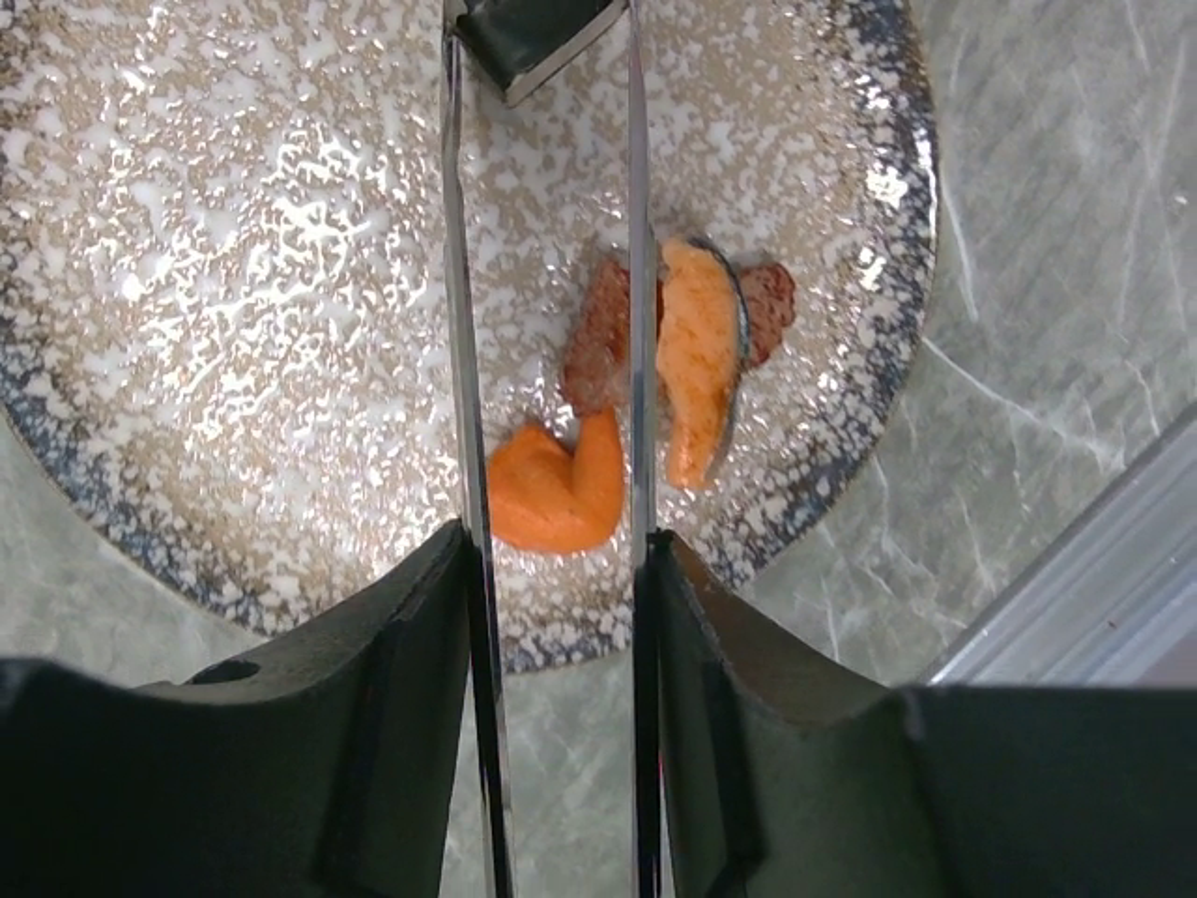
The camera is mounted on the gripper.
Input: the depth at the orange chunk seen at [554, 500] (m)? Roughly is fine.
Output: Looks like 0.23 m.
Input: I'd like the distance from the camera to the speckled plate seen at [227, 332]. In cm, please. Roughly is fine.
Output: 21 cm or so.
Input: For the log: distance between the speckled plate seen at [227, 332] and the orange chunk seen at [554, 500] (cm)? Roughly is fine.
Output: Best guess: 11 cm.
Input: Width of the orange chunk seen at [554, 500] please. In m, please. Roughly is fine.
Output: About 0.04 m.
